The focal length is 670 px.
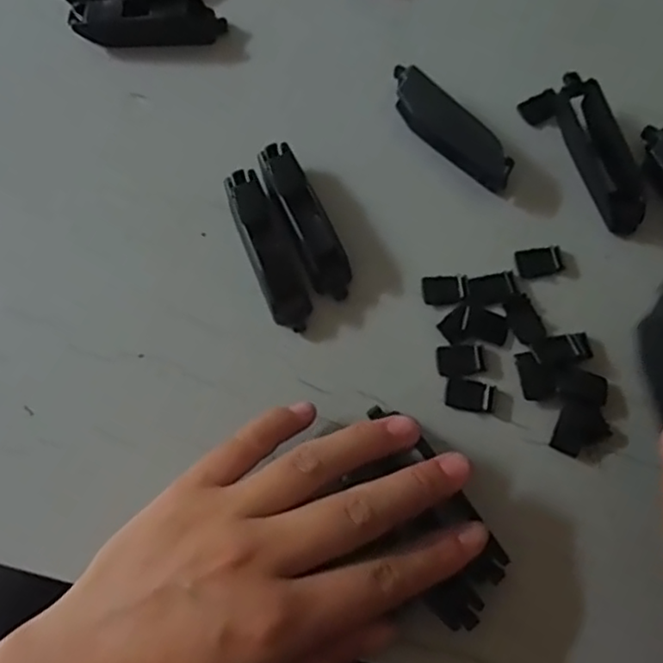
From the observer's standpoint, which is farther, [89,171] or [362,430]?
[89,171]

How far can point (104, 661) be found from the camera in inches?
8.92

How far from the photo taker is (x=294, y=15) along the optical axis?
334 millimetres

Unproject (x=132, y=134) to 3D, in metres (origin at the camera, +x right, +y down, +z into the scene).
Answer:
(-0.097, -0.095, 0.315)

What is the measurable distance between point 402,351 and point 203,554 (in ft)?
0.377

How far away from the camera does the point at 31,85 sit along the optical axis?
0.313 metres

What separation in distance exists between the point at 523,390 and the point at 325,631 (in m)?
0.123

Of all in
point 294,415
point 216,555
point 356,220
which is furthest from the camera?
point 356,220

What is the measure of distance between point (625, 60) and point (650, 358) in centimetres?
17.2

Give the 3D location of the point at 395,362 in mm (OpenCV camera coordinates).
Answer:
(27, 13, 288)

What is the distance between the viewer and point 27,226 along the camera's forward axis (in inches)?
11.91

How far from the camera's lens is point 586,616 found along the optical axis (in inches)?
10.52

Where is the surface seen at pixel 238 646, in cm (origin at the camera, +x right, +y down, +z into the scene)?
(-2.9, 9.8, 21.7)

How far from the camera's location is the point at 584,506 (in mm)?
276

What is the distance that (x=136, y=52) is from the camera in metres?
0.327

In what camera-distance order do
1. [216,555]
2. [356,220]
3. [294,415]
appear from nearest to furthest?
[216,555] < [294,415] < [356,220]

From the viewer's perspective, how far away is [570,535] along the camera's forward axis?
0.274m

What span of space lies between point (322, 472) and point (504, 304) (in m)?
0.112

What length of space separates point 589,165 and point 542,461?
0.135 m

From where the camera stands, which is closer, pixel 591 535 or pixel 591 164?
pixel 591 535

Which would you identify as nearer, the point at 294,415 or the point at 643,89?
the point at 294,415

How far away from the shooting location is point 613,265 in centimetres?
29.8

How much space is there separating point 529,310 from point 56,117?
0.237m
